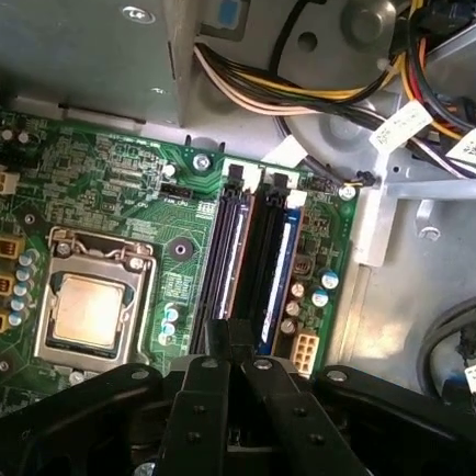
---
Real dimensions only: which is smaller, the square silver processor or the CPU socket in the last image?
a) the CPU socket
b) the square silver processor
b) the square silver processor

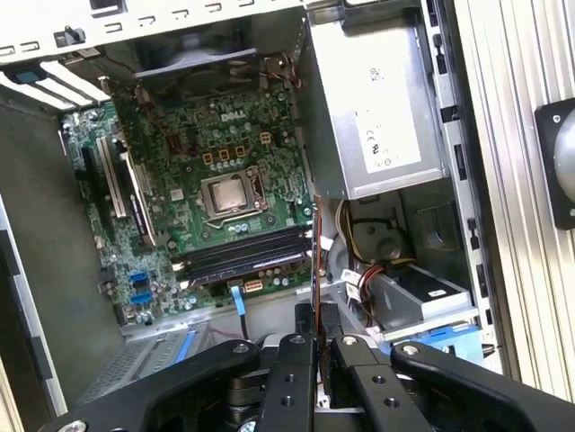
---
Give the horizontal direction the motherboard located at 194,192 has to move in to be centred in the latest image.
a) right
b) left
a) right

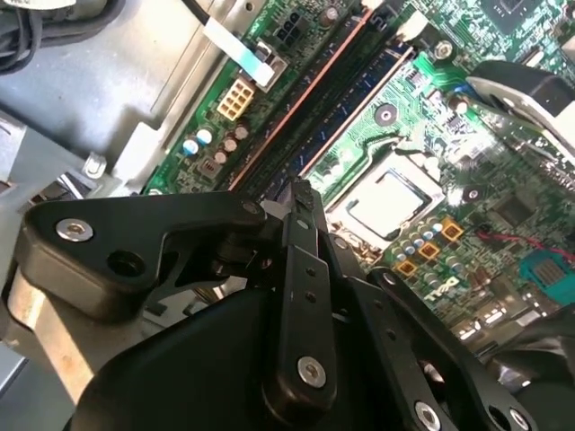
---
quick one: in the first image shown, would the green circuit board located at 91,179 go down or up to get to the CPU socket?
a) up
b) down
b) down

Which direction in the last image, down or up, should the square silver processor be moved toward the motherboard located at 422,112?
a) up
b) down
a) up

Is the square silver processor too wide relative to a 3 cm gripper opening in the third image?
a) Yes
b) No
a) Yes

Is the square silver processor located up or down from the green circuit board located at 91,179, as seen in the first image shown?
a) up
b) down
b) down

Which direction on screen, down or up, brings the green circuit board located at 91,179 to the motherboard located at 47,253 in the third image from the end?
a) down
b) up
a) down

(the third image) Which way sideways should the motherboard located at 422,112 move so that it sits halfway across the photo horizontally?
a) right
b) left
b) left

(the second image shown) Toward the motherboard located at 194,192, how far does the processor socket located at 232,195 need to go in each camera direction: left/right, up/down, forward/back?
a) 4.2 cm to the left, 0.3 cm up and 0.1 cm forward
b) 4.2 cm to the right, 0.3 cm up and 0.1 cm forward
a) 4.2 cm to the left, 0.3 cm up and 0.1 cm forward

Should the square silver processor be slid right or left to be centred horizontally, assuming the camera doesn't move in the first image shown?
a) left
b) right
b) right

